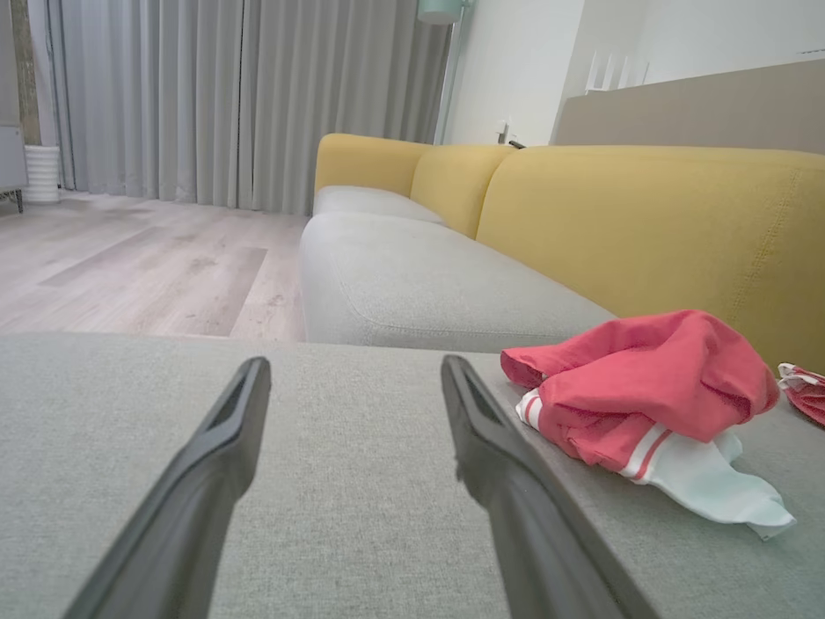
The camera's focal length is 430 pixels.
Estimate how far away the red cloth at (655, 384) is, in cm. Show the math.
Physical size ~ 14.7 cm
Edges: (539, 417), (758, 356)
Size in pixels = sqrt((758 - 539)**2 + (417 - 356)**2) = 227 px
Depth = focal length * physical size / size in pixels = 430 * 14.7 / 227 = 27.8 cm
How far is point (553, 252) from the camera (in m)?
1.13
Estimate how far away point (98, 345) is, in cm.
39.7
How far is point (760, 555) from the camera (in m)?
0.24
